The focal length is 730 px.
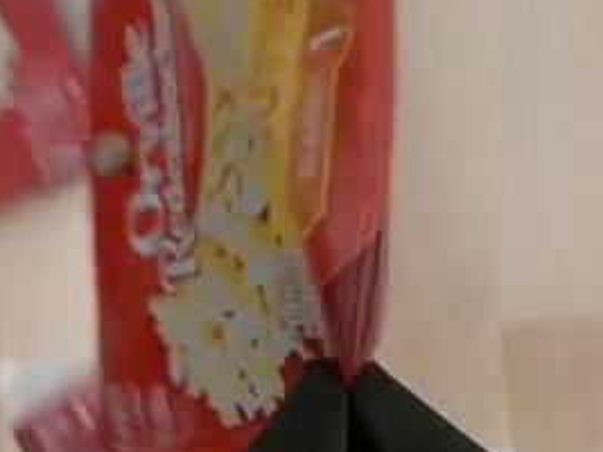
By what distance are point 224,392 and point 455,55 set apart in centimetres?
16.4

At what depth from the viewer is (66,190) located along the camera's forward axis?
26.4cm

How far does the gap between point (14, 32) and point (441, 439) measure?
234mm

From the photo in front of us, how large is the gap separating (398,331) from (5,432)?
0.15 meters

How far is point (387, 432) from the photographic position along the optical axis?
79mm

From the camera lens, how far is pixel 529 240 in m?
0.25

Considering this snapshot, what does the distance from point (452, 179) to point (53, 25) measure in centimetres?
15.0

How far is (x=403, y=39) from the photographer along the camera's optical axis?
257 millimetres

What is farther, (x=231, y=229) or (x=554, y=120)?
(x=554, y=120)

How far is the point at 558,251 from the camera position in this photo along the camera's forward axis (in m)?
0.25

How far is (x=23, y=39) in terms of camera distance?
0.26 meters

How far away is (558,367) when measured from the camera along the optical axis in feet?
0.82

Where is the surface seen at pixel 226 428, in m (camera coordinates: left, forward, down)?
(0.014, 0.135, 0.038)

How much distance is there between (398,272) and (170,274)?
0.12 m

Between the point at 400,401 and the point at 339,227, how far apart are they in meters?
0.03

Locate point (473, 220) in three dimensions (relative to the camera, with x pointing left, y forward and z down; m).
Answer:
(-0.059, 0.253, -0.002)

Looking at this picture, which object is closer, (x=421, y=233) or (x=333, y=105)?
(x=333, y=105)

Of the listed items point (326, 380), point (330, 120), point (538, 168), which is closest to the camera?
point (326, 380)

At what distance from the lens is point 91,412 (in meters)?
0.25

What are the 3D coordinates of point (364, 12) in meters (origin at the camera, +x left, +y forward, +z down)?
(-0.010, 0.119, -0.034)

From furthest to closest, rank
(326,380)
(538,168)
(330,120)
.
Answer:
(538,168)
(330,120)
(326,380)

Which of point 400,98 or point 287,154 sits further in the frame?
point 400,98

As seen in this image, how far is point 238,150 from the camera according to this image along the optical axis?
0.14 metres
